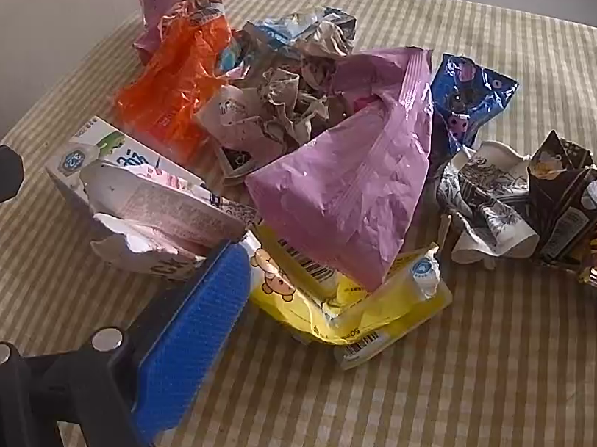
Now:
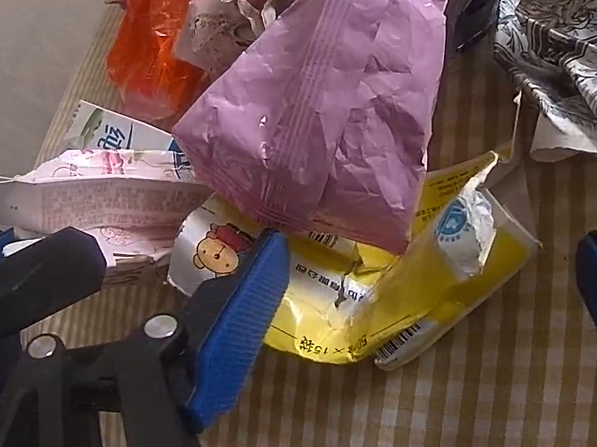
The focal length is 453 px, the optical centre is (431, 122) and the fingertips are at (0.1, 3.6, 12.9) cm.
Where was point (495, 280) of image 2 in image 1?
[426, 313]
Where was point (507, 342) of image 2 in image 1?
[416, 367]
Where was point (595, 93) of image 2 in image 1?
[496, 226]
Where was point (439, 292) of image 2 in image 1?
[408, 305]
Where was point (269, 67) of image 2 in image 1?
[322, 159]
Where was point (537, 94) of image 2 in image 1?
[462, 220]
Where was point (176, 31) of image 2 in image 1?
[196, 100]
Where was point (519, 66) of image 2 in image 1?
[453, 204]
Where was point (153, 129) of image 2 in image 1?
[183, 168]
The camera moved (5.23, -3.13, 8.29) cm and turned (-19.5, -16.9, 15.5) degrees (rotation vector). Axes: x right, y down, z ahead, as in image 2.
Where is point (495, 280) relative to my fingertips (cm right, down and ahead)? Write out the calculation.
Same point in image 1: (426, 313)
Lens distortion: too large to triangulate
Depth ≈ 11.0 cm
Right of the camera ≈ 1.6 cm
Down from the camera ≈ 4.0 cm
Offset = (right, down, depth) - fingertips = (1.6, 4.0, 11.0) - (0.1, 3.6, 12.9) = (1.5, 0.4, -1.9) cm
If I closed now, would that point be between the fingertips? yes
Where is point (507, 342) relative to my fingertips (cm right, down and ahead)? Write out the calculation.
Same point in image 1: (416, 367)
Lens distortion: too large to triangulate
Depth ≈ 12.8 cm
Right of the camera ≈ 2.4 cm
Down from the camera ≈ 6.9 cm
Offset = (right, down, depth) - fingertips = (2.4, 6.9, 12.8) - (0.1, 3.6, 12.9) = (2.3, 3.3, -0.1) cm
If I closed now, would that point be between the fingertips? no
